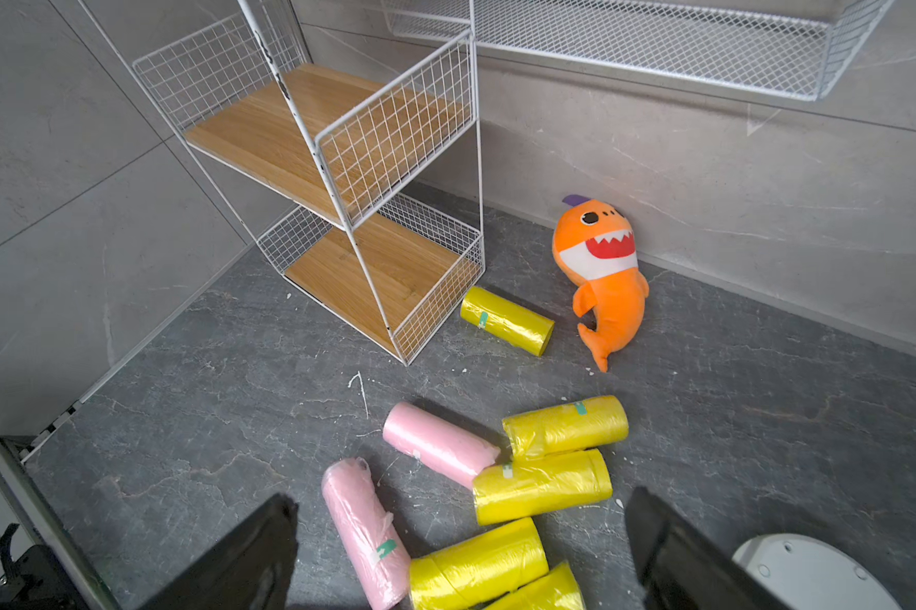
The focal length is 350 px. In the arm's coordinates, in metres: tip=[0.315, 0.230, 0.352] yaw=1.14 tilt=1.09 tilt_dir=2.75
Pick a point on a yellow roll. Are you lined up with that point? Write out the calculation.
Yellow roll: pixel (479, 569)
Where the gripper would land if lowered straight down: (492, 559)
Offset right in the image ≈ -0.013 m
Offset up in the image ≈ -0.007 m
Image right, in the arm's axes = (cos(yaw), sin(yaw)) = (cos(1.14), sin(1.14)) = (0.418, 0.909)
Image up, in the arm's axes = (-sin(yaw), cos(yaw)) = (-0.909, 0.418)
Move = offset right × image right + offset up × image up = -0.013 × (0.418, 0.909) + (-0.007) × (-0.909, 0.418) = (0.001, -0.015) m
Goal = tip + move = (0.315, 0.230) + (0.001, -0.015) = (0.316, 0.215) m
Distance to move = √(0.001² + (-0.015)²) = 0.015 m
Lined up (within 0.02 m)? 0.015 < 0.02, so yes
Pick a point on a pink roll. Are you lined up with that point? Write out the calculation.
Pink roll: pixel (454, 453)
Where the gripper would land if lowered straight down: (492, 559)
Offset right in the image ≈ -0.039 m
Offset up in the image ≈ 0.093 m
Image right, in the arm's axes = (cos(yaw), sin(yaw)) = (cos(1.14), sin(1.14)) = (0.418, 0.909)
Image up, in the arm's axes = (-sin(yaw), cos(yaw)) = (-0.909, 0.418)
Move = offset right × image right + offset up × image up = -0.039 × (0.418, 0.909) + 0.093 × (-0.909, 0.418) = (-0.101, 0.003) m
Goal = tip + move = (0.315, 0.230) + (-0.101, 0.003) = (0.214, 0.233) m
Distance to move = √((-0.101)² + 0.003²) = 0.101 m
Lined up (within 0.02 m)? 0.101 ≥ 0.02, so no
